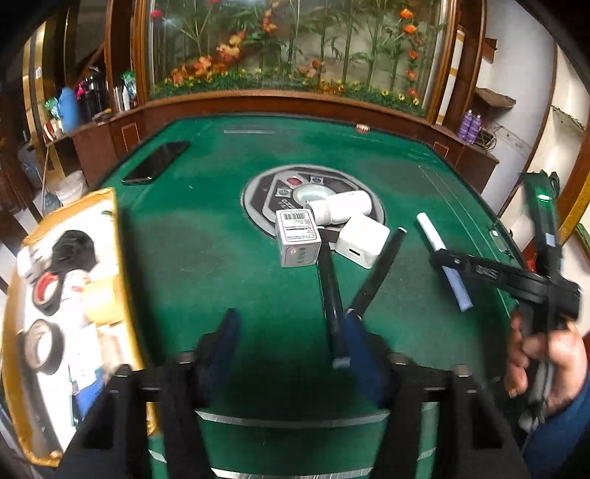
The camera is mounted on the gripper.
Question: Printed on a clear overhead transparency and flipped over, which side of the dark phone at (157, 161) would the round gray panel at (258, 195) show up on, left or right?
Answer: left

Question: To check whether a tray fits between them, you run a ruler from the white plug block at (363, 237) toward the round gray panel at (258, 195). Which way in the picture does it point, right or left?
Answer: left

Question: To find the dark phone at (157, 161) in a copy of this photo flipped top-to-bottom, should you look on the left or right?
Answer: left

